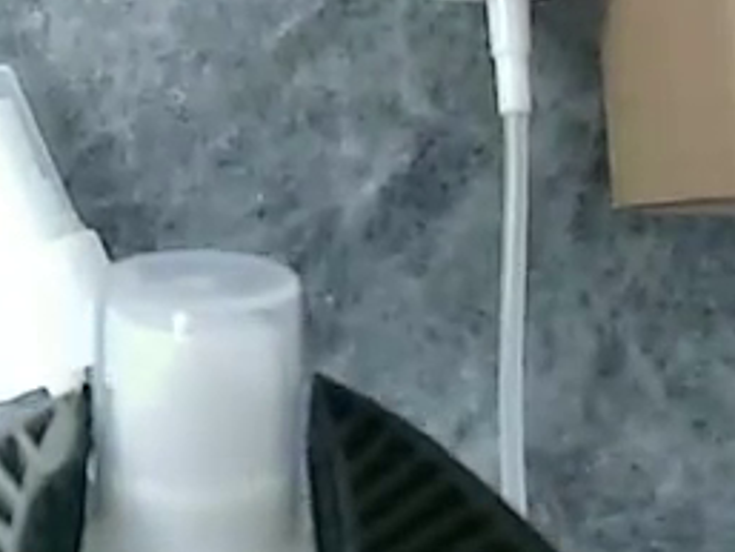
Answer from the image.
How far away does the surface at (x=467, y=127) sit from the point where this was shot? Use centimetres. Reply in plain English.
The surface at (x=467, y=127) sits about 17.3 cm away.
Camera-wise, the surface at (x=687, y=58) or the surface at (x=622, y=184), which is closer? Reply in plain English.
Going with the surface at (x=687, y=58).
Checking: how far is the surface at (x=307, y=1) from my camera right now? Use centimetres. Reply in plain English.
The surface at (x=307, y=1) sits about 17.1 cm away.
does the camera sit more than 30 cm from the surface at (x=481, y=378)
nope
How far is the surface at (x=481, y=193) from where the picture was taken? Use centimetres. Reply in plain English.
Around 17.3 cm.
